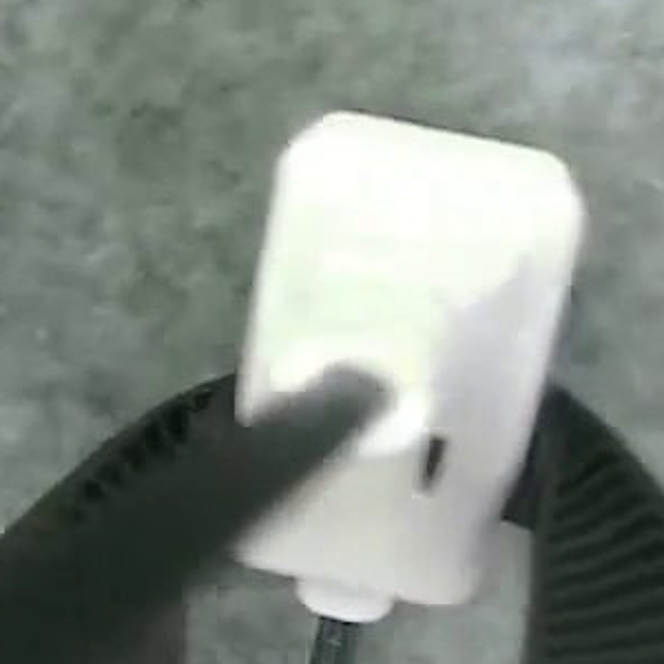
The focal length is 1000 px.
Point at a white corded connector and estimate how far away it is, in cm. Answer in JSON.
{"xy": [419, 251], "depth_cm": 10.2}
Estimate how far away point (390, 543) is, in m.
0.113
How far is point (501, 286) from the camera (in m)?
0.102
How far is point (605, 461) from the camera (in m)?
0.110
